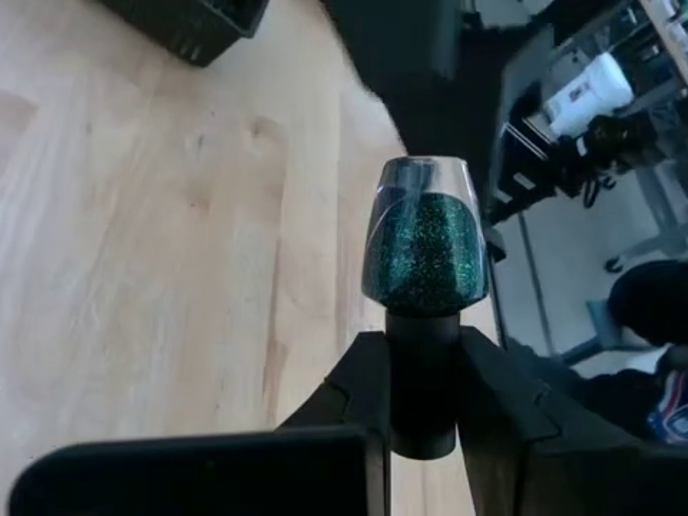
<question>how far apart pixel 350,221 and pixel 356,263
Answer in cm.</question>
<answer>3.5 cm</answer>
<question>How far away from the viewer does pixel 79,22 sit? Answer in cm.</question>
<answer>28.1 cm</answer>
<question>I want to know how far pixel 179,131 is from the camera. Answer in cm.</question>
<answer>29.2 cm</answer>
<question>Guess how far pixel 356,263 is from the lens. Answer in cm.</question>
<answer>34.1 cm</answer>
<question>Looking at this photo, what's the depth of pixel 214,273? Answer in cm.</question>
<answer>26.6 cm</answer>
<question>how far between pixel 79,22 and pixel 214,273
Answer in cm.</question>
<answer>16.7 cm</answer>
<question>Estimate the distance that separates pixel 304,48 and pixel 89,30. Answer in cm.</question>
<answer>18.6 cm</answer>
